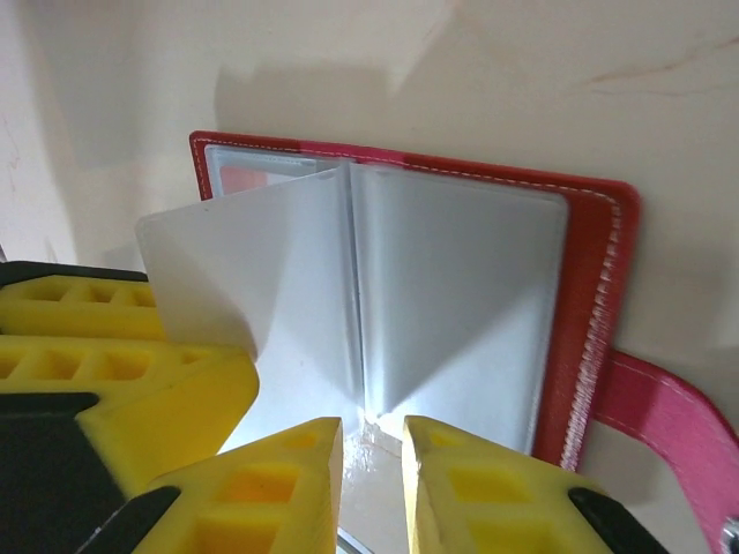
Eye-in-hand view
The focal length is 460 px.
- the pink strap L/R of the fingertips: right
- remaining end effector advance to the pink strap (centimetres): 1.1
